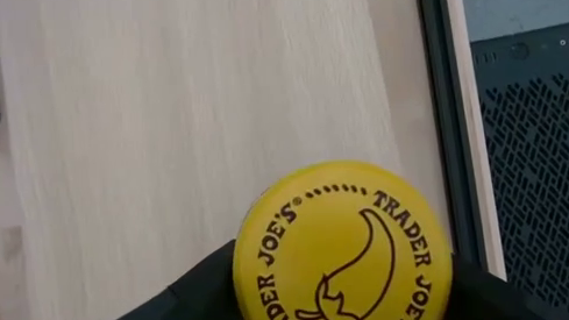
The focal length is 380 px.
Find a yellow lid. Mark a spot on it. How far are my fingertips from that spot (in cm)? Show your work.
Where the fingertips would meet: pixel (337, 260), depth: about 10.9 cm
Yellow lid: pixel (342, 268), depth: about 7.9 cm
Ahead = object depth - fingertip depth = 7.9 - 10.9 = -3.0 cm
Right of the fingertips: about -0.2 cm
Down from the fingertips: about -0.3 cm
Total distance = sqrt(ahead^2 + right^2 + down^2) = sqrt((-3.0)^2 + (-0.2)^2 + (-0.3)^2) = 3.0 cm
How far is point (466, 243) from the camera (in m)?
0.32
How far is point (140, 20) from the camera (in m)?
0.20
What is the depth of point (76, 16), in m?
0.20
